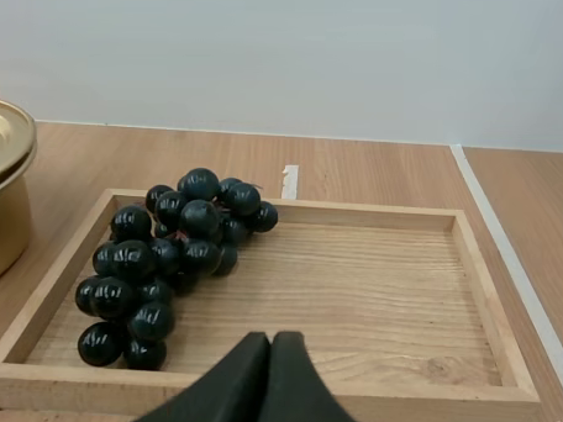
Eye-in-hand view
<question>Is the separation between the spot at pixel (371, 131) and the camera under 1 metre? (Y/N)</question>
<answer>Y.</answer>
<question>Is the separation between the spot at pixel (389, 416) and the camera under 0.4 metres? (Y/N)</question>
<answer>Y.</answer>
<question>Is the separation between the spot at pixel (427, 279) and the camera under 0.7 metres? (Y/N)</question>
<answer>Y.</answer>
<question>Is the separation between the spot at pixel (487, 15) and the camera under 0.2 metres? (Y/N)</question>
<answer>N.</answer>
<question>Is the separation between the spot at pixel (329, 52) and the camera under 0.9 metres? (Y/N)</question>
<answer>Y.</answer>
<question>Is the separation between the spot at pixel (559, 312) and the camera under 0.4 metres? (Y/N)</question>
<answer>Y.</answer>
